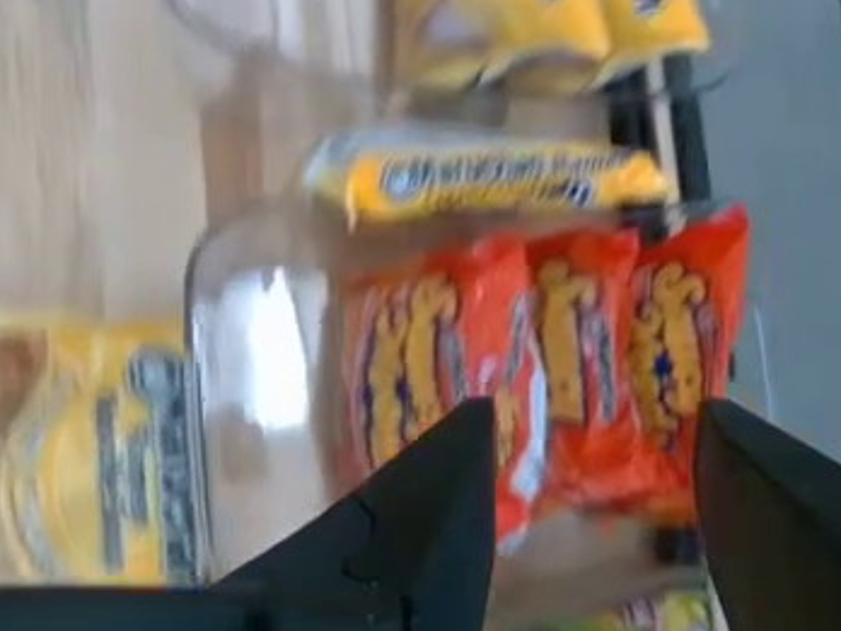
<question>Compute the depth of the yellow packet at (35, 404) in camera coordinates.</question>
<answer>roughly 11.2in</answer>
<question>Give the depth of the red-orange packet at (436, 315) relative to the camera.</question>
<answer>roughly 12.0in</answer>
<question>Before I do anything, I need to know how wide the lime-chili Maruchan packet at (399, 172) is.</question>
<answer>roughly 1.2in</answer>
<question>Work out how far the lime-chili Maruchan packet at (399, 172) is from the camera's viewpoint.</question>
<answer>roughly 11.4in</answer>
